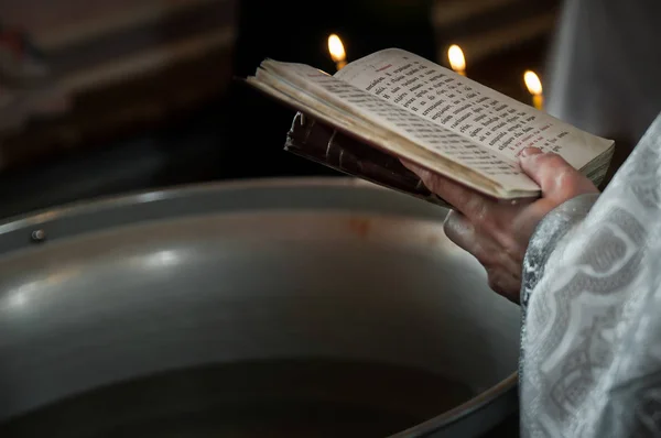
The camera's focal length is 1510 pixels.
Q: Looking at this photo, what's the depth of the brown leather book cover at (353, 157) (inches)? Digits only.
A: 37.5
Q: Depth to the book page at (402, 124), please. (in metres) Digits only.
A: 0.905
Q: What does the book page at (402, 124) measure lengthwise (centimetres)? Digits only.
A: 17.9
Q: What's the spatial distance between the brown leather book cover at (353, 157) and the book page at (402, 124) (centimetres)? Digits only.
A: 5.7
